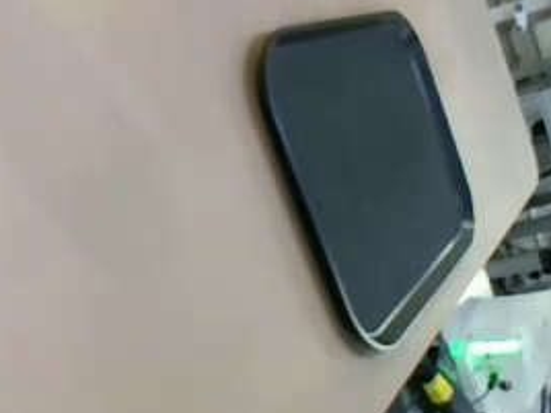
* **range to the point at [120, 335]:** 375 mm.
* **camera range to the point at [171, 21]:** 471 mm.
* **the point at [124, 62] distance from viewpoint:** 427 mm.
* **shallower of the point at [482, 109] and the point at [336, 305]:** The point at [336, 305].
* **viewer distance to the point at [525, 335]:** 1034 mm.
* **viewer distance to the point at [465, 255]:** 791 mm.
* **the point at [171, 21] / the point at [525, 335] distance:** 770 mm.
